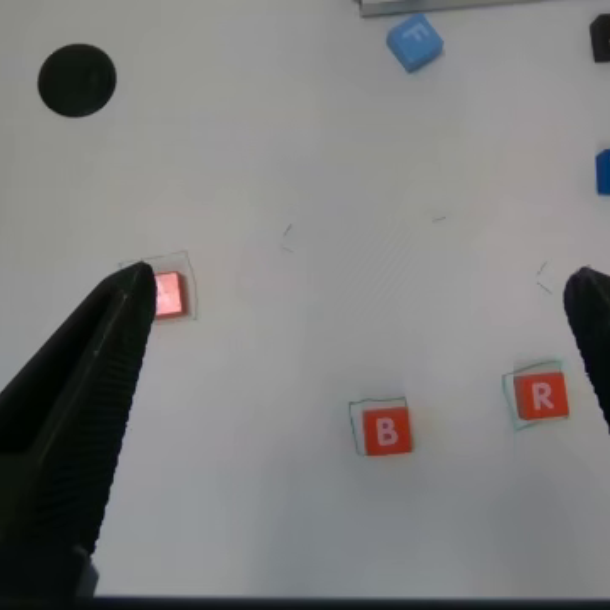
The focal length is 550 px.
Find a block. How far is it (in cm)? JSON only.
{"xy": [415, 43], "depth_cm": 39.5}
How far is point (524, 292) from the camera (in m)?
0.39
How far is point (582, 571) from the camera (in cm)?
36.6
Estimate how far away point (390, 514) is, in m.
0.37
